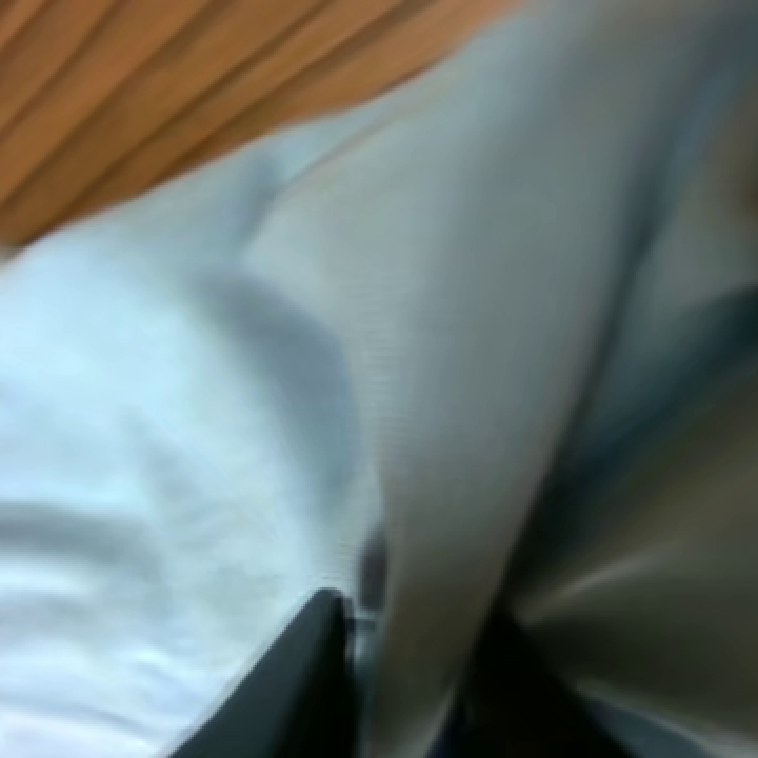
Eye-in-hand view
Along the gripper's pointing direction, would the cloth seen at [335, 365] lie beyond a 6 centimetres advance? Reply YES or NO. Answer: NO
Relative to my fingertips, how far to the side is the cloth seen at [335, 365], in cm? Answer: 1.1 centimetres left
